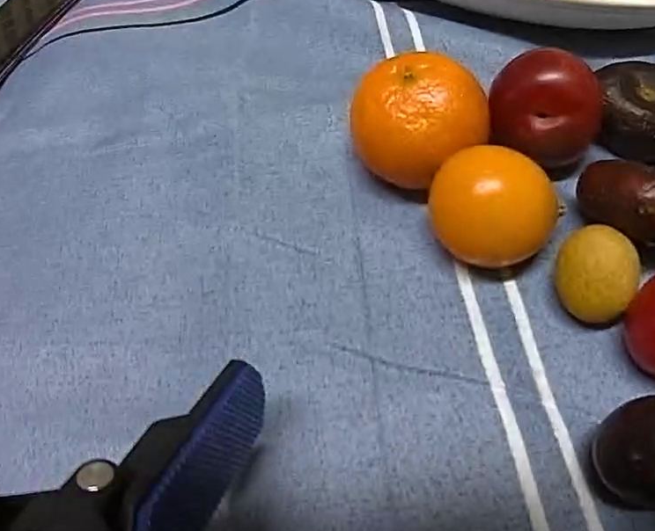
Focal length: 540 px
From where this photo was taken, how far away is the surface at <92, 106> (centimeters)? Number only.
22.6

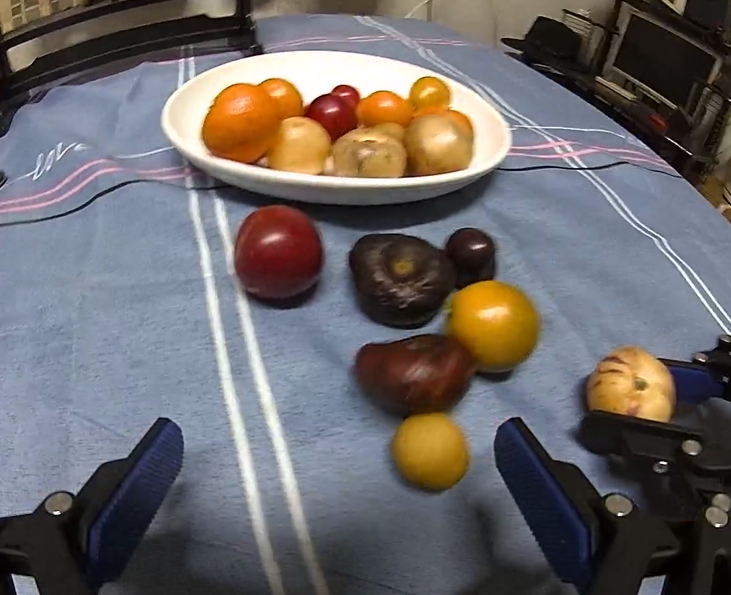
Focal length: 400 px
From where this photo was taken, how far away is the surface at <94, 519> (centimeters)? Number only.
5.8

